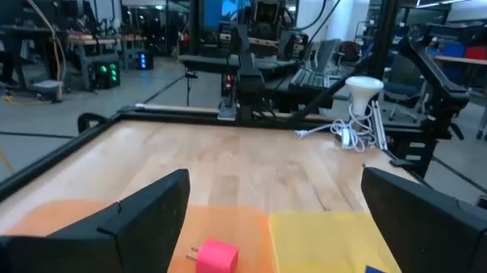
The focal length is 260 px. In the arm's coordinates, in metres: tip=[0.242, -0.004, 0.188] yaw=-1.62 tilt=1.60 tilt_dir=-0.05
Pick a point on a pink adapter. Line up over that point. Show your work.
Pink adapter: at (217, 258)
Going straight down, the gripper lands: below the picture
Error right in the picture ~ -0.035 m
Error up in the picture ~ 0.120 m
Picture right, in the arm's axes = (cos(yaw), sin(yaw)) = (cos(-1.62), sin(-1.62)) = (-0.049, -0.999)
Picture up, in the arm's axes = (-sin(yaw), cos(yaw)) = (0.999, -0.049)
Move = error right * picture right + error up * picture up = -0.035 * (-0.049, -0.999) + 0.120 * (0.999, -0.049) = (0.122, 0.029) m
Target = tip + move = (0.242, -0.004) + (0.122, 0.029) = (0.364, 0.025) m
Length of the move = sqrt(0.122**2 + 0.029**2) = 0.125 m
Lined up to begin with (within 0.02 m)? 0.125 >= 0.02, so no
